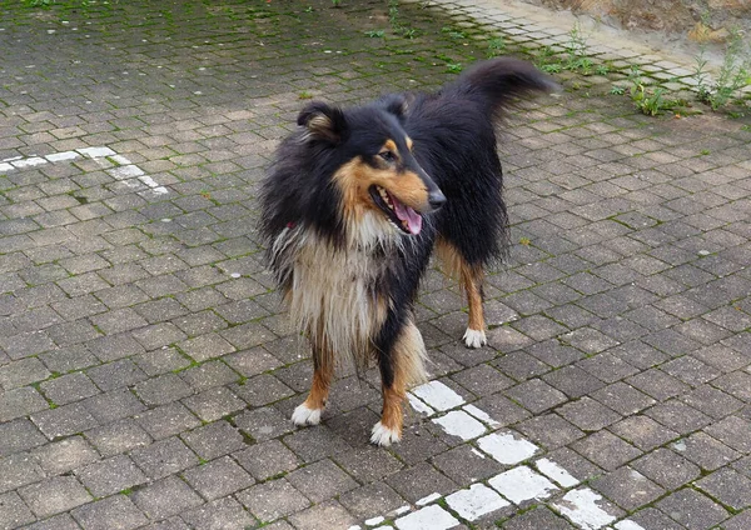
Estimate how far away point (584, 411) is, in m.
5.008
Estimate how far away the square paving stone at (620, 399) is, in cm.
514.1
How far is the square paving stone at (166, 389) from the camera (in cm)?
507.0
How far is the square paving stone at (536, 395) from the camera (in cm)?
516.0
